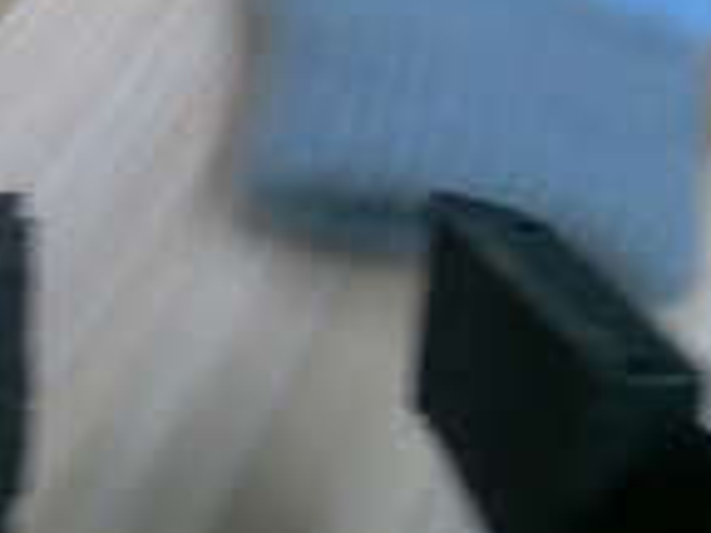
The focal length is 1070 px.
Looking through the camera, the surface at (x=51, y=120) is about 14.1 cm away.
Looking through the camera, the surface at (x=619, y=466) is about 7.4 cm away.
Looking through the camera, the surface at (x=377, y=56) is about 13.6 cm away.
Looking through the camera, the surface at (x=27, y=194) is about 13.5 cm away.
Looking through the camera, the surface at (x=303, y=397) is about 13.2 cm away.
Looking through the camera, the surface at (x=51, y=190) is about 13.6 cm away.
